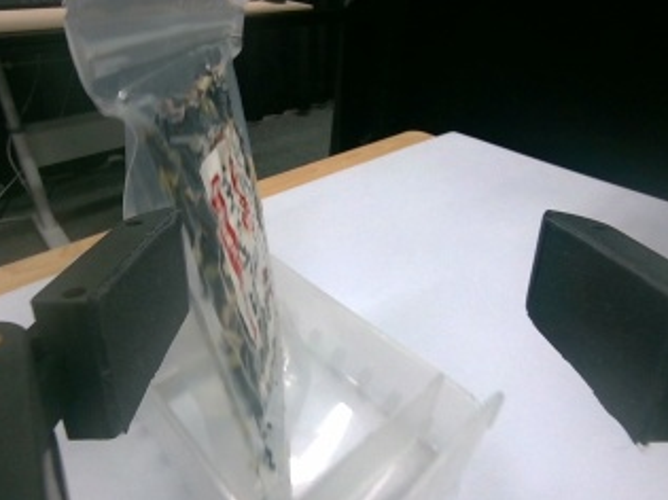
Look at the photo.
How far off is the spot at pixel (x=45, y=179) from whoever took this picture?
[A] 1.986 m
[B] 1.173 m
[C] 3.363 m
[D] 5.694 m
A
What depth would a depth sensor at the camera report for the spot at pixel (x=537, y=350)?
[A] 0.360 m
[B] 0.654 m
A
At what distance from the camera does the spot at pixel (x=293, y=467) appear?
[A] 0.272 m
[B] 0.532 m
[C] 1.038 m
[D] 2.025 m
A
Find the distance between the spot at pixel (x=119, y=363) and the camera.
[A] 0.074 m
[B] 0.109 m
A
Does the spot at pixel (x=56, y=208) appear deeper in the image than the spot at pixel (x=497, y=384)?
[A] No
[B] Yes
B
